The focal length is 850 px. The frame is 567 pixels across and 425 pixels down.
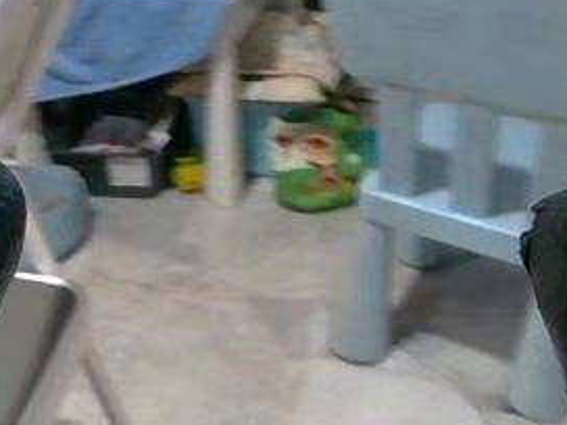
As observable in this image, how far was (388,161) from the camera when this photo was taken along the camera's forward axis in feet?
3.326

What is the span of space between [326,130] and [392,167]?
449 mm

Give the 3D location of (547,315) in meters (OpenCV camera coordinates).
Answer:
(0.032, 0.012, 0.108)

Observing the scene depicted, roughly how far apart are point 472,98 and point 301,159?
1.814ft

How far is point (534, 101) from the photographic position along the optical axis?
882mm

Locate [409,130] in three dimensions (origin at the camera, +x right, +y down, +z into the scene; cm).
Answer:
(14.1, -9.4, 97.8)

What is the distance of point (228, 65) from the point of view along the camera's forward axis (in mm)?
1342

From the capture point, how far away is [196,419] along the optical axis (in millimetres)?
1095

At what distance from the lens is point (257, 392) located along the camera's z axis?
3.715 ft

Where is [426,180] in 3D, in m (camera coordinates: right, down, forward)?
(0.169, -0.039, 1.040)

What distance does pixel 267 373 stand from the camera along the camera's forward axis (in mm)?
1160

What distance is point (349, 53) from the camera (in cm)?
93.6

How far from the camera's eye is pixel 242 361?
1177 millimetres

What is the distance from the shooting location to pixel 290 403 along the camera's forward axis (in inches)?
44.11
